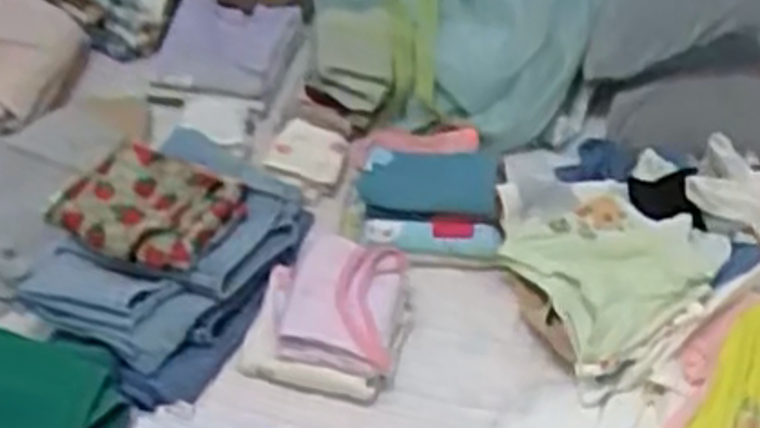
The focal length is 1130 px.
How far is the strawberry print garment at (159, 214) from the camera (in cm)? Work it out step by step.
Opposite edges: (47, 217), (245, 189)
True size: about 22.2 cm
Size in pixels = sqrt((245 - 47)^2 + (217 - 189)^2) = 200 px
Distance from the camera = focal length * true size / size in pixels = 1130 * 22.2 / 200 = 125.4 cm
